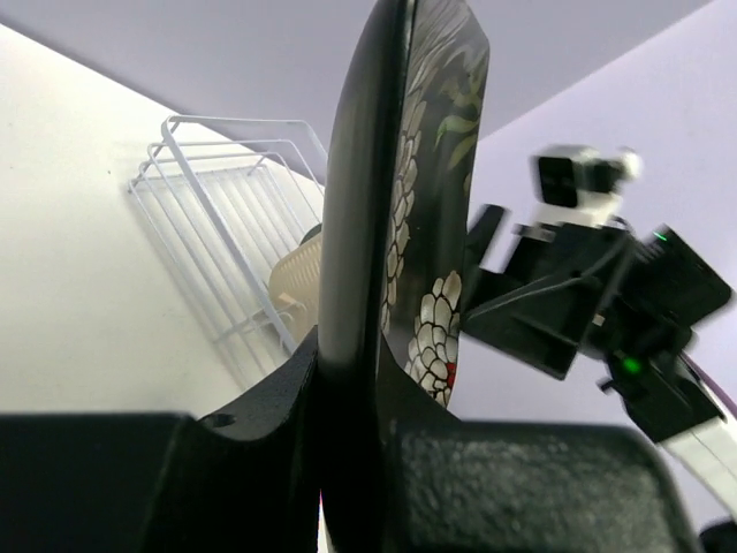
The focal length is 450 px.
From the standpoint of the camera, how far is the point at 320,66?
0.641 meters

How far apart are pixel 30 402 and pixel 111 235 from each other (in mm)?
182

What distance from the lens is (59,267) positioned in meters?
0.394

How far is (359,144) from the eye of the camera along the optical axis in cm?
8.6

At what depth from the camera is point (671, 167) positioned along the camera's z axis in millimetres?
768

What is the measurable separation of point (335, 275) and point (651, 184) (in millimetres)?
870

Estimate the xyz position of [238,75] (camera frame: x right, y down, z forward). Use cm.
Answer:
(-17.5, -27.9, 61.2)

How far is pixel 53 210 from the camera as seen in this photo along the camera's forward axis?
412mm

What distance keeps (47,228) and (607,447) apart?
48.0 centimetres

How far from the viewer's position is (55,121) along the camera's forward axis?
45.4 centimetres

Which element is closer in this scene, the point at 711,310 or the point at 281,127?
the point at 711,310

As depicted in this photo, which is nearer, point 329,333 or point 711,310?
point 329,333

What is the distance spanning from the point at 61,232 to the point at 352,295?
42.5 centimetres

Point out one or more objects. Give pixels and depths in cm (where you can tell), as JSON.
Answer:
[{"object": "rack", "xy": [219, 219]}, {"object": "plate", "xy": [374, 207], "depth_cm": 8.7}]

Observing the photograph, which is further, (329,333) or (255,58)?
(255,58)

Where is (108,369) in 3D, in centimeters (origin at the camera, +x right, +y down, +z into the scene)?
(-22.7, 7.9, 39.4)

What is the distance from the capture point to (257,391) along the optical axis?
0.295 feet

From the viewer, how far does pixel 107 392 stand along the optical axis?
0.384 metres
